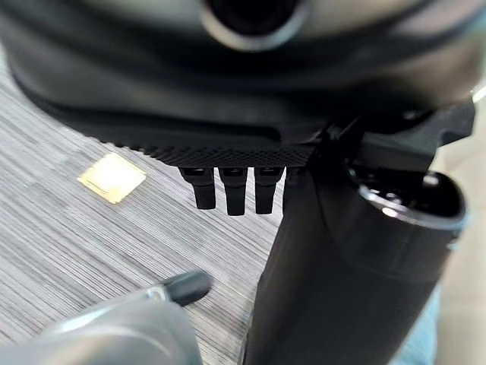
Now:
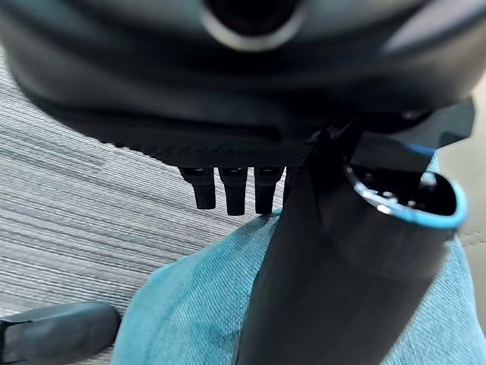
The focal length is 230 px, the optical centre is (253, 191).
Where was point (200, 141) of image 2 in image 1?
on the gripper
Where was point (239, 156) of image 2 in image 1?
on the gripper
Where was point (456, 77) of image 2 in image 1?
on the gripper
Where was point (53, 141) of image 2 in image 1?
hidden
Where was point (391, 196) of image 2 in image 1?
on the gripper
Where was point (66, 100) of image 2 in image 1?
on the gripper
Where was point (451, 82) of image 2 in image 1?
on the gripper
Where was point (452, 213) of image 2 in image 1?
on the gripper
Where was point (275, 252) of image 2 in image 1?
on the gripper
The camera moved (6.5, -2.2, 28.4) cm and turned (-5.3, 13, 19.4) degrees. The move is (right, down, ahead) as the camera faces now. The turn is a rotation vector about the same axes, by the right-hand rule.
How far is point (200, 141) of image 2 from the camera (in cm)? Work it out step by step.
Match in image 1: it moves with the camera, so can't triangulate
Depth ≈ 7.0 cm
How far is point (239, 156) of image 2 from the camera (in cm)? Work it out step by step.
Match in image 1: it moves with the camera, so can't triangulate
Depth ≈ 8.3 cm
